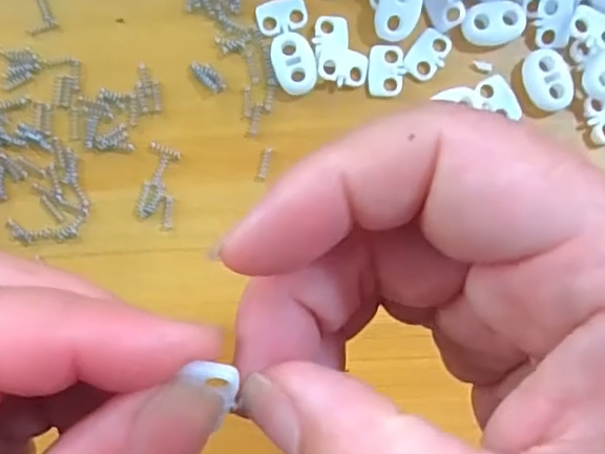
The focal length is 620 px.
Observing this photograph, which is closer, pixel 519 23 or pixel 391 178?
pixel 391 178

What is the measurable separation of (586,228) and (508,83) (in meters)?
0.156

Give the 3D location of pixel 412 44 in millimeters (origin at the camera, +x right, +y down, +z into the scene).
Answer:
(40, -66, 227)

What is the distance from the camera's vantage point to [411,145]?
0.302 ft

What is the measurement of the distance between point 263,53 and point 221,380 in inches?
5.86

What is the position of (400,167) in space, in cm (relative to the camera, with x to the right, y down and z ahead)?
(1.5, -0.9, 9.3)

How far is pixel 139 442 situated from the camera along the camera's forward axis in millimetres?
99

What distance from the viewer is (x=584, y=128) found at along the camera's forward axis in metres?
0.227

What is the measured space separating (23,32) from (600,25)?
0.685ft

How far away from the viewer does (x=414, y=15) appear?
0.733 feet

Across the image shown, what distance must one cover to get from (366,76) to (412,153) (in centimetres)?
14.1

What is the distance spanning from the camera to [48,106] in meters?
0.224

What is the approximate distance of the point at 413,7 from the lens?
22.3 centimetres

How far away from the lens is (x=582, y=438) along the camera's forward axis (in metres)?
0.089

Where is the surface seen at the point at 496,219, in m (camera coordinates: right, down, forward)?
(0.027, -0.001, 0.089)

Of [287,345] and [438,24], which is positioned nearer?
[287,345]

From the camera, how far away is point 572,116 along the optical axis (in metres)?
0.228

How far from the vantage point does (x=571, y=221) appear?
0.086 metres

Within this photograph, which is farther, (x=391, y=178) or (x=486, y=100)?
(x=486, y=100)

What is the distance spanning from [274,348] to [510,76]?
6.35 inches

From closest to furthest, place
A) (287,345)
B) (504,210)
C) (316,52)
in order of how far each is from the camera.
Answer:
1. (504,210)
2. (287,345)
3. (316,52)

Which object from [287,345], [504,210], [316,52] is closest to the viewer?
[504,210]
